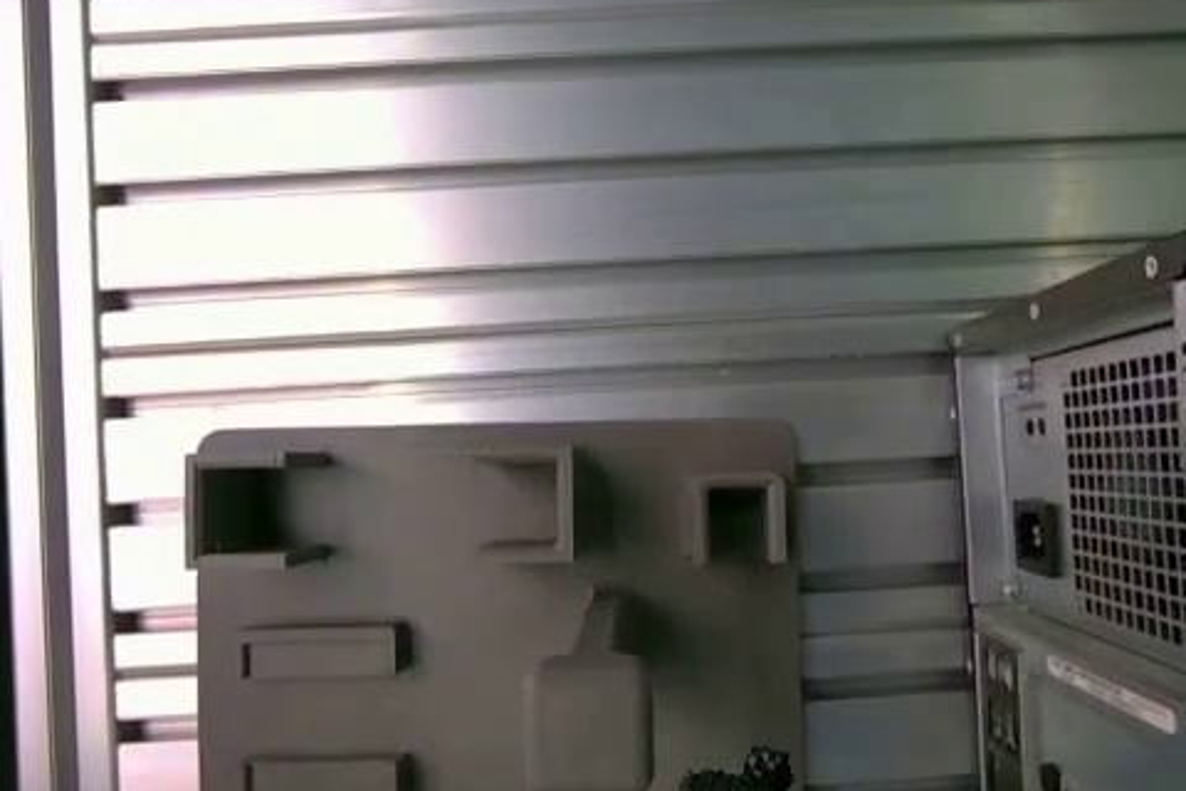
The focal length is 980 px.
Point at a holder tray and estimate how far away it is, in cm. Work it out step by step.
Position in the image: (426, 569)
Endpoints: (197, 716), (805, 691)
Span in pixels = √((805 − 197)² + (716 − 691)²) = 609 px
Actual span ≈ 22.0 cm
Depth = focal length × actual span / span in pixels = 980 × 22.0 / 609 = 35.4 cm
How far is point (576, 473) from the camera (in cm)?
34.1
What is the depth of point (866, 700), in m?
0.362
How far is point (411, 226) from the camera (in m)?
0.364
